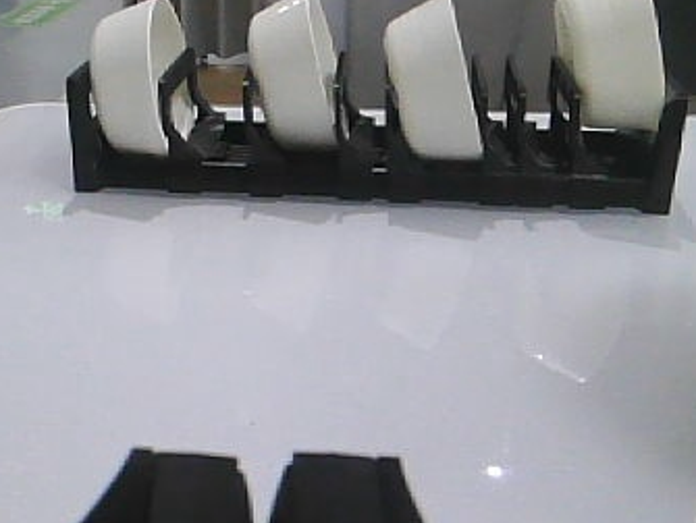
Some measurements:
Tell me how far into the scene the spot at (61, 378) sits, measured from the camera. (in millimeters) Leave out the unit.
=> 475
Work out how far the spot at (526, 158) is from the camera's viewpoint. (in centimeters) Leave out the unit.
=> 69.7
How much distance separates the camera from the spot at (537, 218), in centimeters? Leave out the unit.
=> 67.4
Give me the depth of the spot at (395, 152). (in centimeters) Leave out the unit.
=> 69.5
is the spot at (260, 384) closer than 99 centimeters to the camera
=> yes
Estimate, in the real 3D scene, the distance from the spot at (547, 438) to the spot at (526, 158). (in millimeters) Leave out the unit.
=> 293
